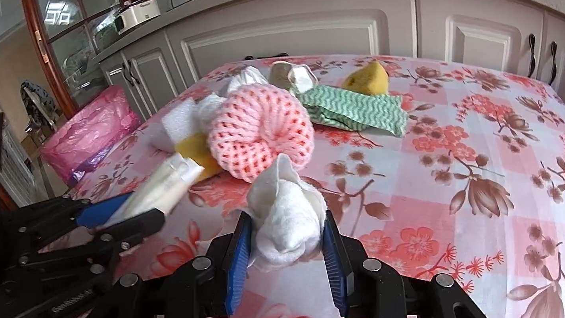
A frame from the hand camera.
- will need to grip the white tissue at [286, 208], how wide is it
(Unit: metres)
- 0.036 m
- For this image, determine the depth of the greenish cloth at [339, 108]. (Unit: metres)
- 0.247 m
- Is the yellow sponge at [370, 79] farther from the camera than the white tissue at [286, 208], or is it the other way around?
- the yellow sponge
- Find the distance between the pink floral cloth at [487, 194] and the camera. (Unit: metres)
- 0.156 m
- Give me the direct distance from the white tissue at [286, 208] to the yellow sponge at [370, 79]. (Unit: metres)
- 0.202 m
